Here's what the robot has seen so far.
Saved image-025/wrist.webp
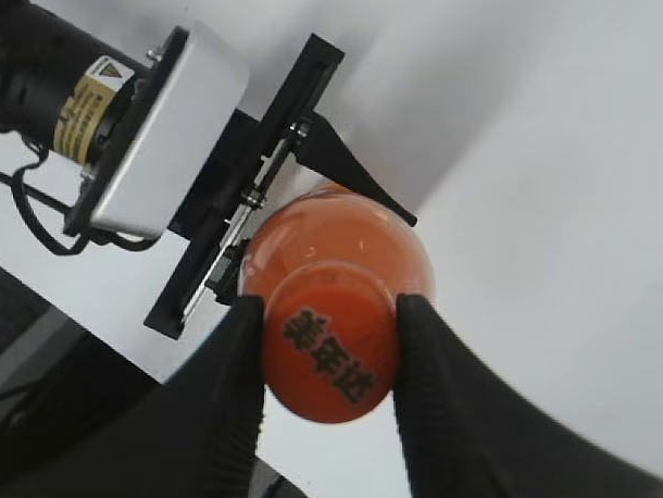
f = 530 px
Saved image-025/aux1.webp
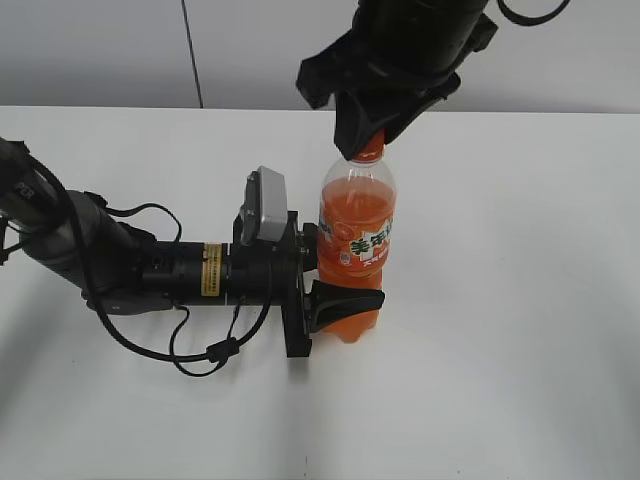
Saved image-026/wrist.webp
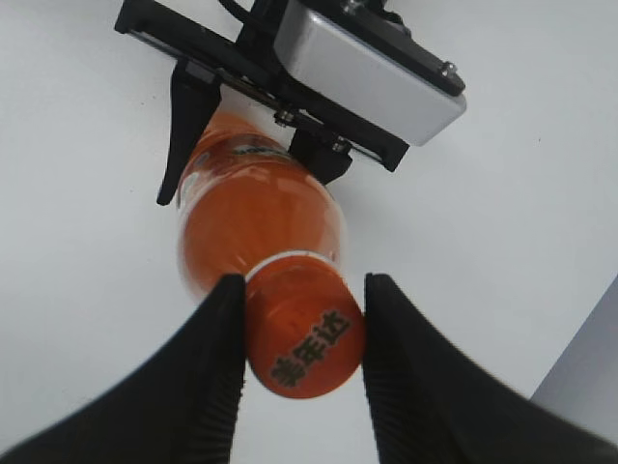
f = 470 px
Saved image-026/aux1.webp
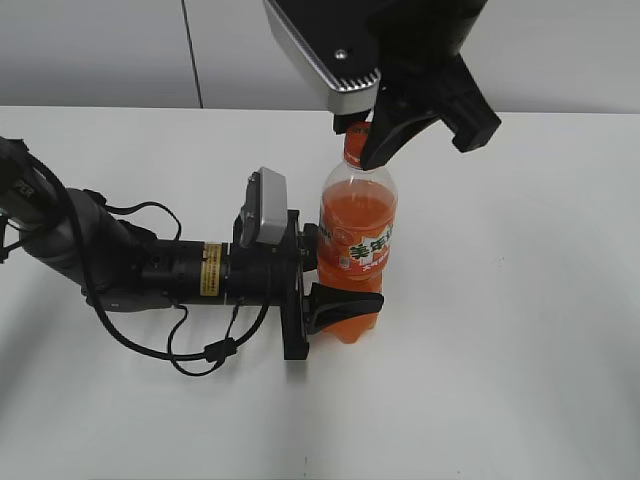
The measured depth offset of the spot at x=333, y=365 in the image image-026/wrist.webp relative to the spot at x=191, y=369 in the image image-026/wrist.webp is 3 cm.
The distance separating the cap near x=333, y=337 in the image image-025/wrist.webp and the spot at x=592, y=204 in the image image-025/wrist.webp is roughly 28 cm.
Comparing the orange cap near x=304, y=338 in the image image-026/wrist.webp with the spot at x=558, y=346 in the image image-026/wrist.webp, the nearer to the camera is the orange cap near x=304, y=338 in the image image-026/wrist.webp.
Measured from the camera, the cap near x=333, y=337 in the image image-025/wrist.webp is 11 cm away.
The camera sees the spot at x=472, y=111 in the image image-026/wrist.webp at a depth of 36 cm.
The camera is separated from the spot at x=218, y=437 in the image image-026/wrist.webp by 9 cm.
